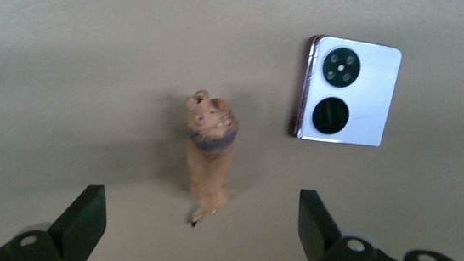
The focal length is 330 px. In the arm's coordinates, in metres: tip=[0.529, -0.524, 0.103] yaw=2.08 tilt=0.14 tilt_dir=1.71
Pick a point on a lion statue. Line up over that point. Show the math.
Lion statue: pixel (210, 157)
Going straight down, the gripper lands at: (197, 166)
Offset right in the image ≈ 0.008 m
Offset up in the image ≈ 0.009 m
Image right, in the arm's axes = (cos(yaw), sin(yaw)) = (cos(2.08), sin(2.08)) = (-0.487, 0.873)
Image up, in the arm's axes = (-sin(yaw), cos(yaw)) = (-0.873, -0.487)
Move = offset right × image right + offset up × image up = 0.008 × (-0.487, 0.873) + 0.009 × (-0.873, -0.487) = (-0.012, 0.003) m
Target = tip + move = (0.529, -0.524) + (-0.012, 0.003) = (0.517, -0.521) m
Distance to move = √((-0.012)² + 0.003²) = 0.012 m
Lined up before moving (within 0.02 m)? 0.012 < 0.02, so yes
